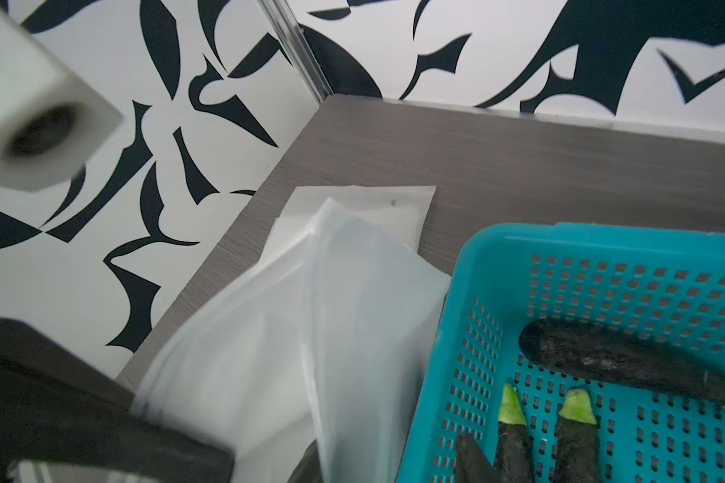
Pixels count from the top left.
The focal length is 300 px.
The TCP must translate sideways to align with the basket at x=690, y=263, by one hundred seventy-one millimetres right.
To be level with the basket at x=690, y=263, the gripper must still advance one hundred four millimetres.
